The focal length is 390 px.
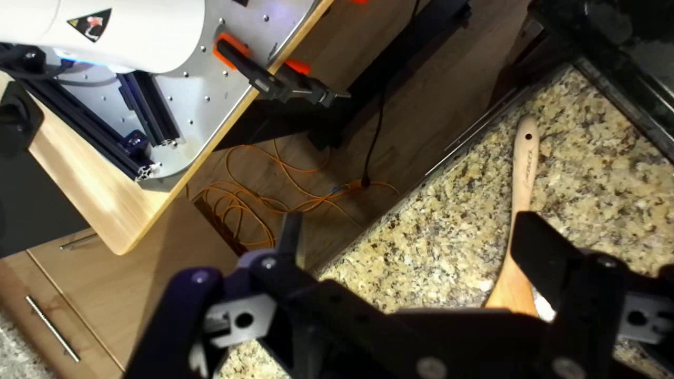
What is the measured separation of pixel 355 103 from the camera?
120.2 centimetres

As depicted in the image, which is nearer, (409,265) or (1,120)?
(409,265)

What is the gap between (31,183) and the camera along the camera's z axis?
91.7 centimetres

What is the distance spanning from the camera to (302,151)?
144.2 cm

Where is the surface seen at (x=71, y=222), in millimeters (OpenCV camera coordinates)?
(-744, 91, 1075)

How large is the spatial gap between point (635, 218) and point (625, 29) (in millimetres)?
179

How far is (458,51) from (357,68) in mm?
315

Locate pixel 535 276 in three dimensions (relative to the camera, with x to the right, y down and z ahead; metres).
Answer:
(0.073, 0.032, 0.144)

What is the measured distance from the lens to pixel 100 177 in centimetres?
59.4

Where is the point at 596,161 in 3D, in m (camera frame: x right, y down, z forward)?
(0.250, -0.028, 0.377)

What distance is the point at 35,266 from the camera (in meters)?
1.017

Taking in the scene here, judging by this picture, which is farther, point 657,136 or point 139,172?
point 139,172

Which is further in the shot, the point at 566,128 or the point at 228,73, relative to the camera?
the point at 228,73

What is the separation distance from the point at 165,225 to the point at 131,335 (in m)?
0.413

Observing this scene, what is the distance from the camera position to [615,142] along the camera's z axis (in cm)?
36.8

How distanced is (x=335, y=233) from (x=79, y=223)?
833 mm

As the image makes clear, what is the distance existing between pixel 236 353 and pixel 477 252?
0.409 metres

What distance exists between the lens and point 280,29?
42.0 centimetres

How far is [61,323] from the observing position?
0.993 m

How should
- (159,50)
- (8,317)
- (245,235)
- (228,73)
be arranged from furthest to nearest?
(245,235) > (8,317) > (228,73) > (159,50)

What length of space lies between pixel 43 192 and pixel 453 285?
1004 mm

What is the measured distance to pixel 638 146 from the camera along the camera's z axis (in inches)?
14.24

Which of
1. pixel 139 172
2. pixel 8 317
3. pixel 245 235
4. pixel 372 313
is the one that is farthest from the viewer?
pixel 245 235
